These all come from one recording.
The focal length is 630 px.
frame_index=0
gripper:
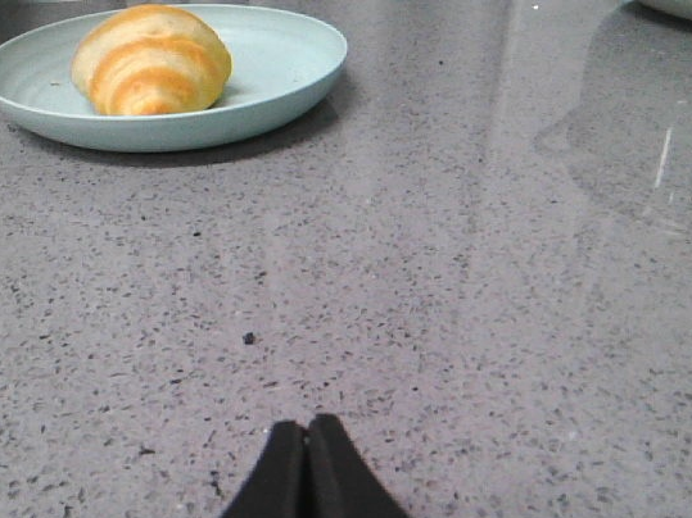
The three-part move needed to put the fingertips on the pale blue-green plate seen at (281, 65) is 0.01 m to the left, 0.07 m up and 0.33 m forward.
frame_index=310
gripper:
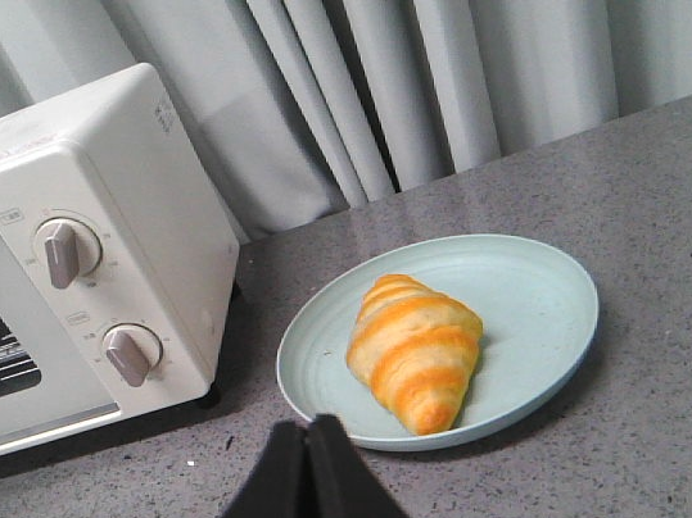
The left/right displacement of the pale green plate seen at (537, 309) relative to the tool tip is 0.15 m to the right.
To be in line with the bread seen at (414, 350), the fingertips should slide 0.06 m to the right.
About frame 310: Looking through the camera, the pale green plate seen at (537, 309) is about 0.40 m away.
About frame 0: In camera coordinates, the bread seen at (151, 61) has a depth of 0.31 m.
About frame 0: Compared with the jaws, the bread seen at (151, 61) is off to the left.
